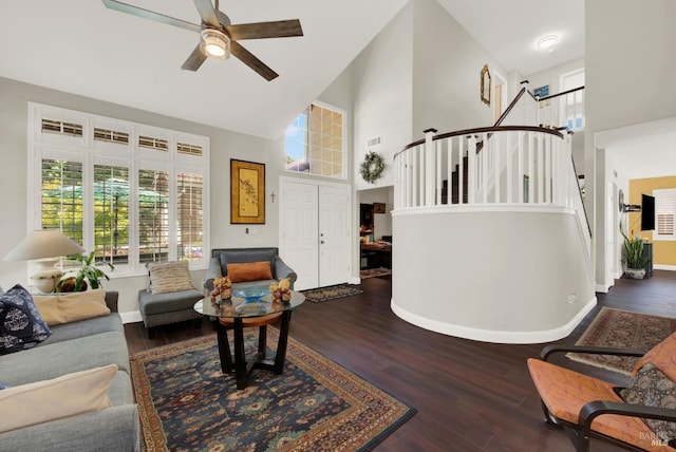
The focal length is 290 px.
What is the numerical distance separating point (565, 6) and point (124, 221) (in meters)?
8.91

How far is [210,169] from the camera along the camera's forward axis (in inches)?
176

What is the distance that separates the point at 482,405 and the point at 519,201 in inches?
86.5

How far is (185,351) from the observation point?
9.71ft

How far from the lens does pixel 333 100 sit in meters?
6.02

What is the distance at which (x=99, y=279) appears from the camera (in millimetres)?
3664

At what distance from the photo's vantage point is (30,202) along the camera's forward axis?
3201 millimetres

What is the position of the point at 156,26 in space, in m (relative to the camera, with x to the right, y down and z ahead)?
(-1.87, -2.06, 2.99)

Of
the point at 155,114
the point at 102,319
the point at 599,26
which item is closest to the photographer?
the point at 102,319

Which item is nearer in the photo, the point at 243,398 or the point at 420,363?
the point at 243,398

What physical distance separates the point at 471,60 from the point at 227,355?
7.70m

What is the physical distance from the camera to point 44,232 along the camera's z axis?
2732mm

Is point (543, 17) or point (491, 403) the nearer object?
point (491, 403)

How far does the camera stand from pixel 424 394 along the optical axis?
2199mm

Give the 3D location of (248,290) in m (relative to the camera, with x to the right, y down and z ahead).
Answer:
(-0.89, 0.64, 2.87)

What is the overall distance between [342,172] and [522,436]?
523cm

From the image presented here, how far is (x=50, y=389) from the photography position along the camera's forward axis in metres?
0.93

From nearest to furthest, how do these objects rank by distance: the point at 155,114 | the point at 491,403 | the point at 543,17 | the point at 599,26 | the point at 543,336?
the point at 491,403, the point at 543,336, the point at 155,114, the point at 599,26, the point at 543,17

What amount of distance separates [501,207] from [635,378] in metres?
1.87

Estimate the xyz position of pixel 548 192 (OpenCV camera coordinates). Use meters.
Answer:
(2.35, -0.37, 3.22)

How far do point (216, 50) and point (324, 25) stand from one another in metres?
1.89

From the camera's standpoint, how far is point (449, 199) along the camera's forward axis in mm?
3326

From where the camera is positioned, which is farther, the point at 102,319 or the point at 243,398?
the point at 102,319
